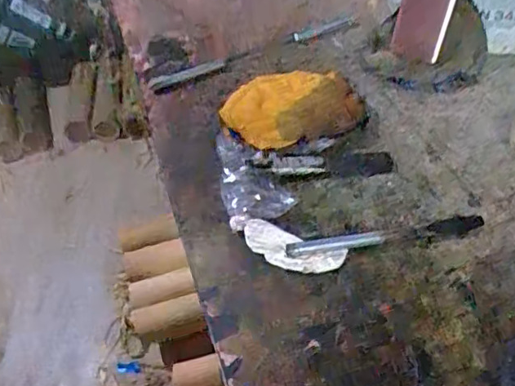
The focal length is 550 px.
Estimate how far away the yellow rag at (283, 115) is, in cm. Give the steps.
Edge pixels: (221, 124), (355, 91)
Real span ≈ 16.5 cm
Apparent span = √((355 − 221)² + (124 − 91)²) = 138 px
Distance = focal length × real span / apparent span = 550 × 16.5 / 138 = 65.8 cm
